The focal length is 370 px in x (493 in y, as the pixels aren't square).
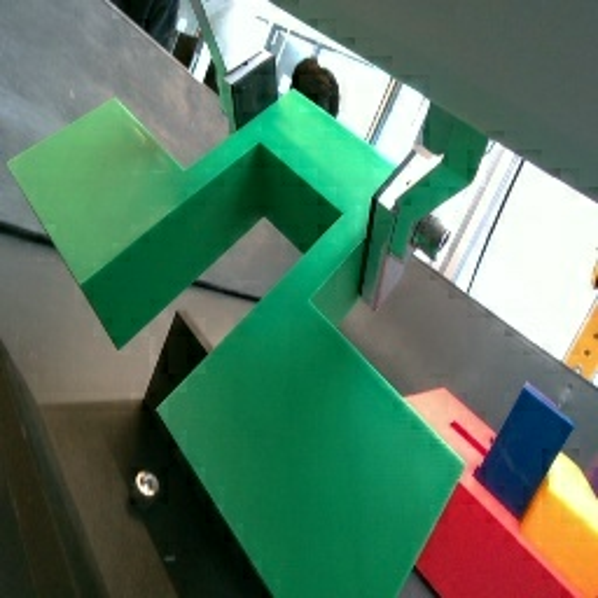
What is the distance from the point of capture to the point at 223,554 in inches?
5.81

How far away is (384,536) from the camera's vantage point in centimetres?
7.3

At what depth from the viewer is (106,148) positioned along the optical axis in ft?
0.412

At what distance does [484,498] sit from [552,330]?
1.418 metres

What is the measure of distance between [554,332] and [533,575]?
1429 millimetres

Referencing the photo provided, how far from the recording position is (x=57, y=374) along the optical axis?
180 millimetres

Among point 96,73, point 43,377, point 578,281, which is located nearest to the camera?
point 43,377

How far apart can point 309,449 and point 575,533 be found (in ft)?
0.674

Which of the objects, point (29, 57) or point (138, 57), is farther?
point (138, 57)

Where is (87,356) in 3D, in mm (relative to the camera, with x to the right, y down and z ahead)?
(-116, 24, 205)

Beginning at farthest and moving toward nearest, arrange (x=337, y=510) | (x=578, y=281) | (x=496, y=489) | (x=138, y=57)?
1. (x=578, y=281)
2. (x=138, y=57)
3. (x=496, y=489)
4. (x=337, y=510)

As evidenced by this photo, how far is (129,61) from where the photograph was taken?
14.43 inches

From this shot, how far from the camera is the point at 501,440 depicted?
23.7 centimetres

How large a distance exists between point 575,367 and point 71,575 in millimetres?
597

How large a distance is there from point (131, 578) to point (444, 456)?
10.6 cm

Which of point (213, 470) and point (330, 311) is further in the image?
point (330, 311)

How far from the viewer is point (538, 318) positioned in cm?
137.8

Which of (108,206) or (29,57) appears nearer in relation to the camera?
(108,206)

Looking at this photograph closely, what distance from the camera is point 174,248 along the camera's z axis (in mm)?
121

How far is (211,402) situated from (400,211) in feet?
0.204

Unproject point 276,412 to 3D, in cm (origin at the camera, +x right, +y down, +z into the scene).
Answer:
(-0.4, 1.9, 8.3)

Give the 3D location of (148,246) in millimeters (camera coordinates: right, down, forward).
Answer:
(-45, -12, 113)

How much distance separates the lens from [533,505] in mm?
214
